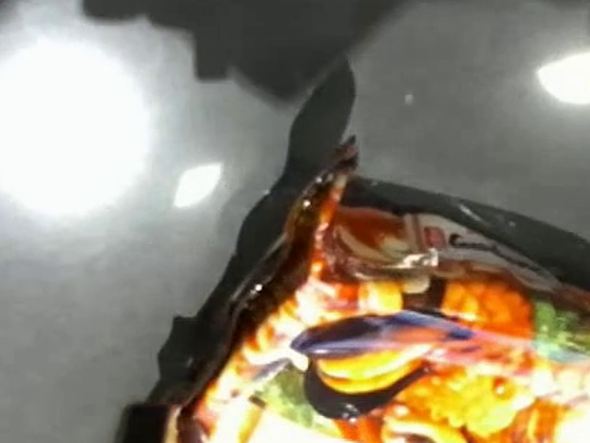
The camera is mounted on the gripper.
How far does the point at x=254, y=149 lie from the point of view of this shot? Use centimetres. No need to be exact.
It's 28 centimetres away.

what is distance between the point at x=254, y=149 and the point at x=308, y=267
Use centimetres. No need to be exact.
It's about 5 centimetres.

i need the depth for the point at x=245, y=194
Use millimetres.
The camera is 285 millimetres from the point at x=245, y=194.

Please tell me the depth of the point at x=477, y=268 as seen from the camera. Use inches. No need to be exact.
Close to 10 inches.

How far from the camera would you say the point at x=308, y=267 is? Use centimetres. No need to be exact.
It's roughly 24 centimetres from the lens.

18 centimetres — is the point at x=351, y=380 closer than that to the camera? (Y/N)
N.

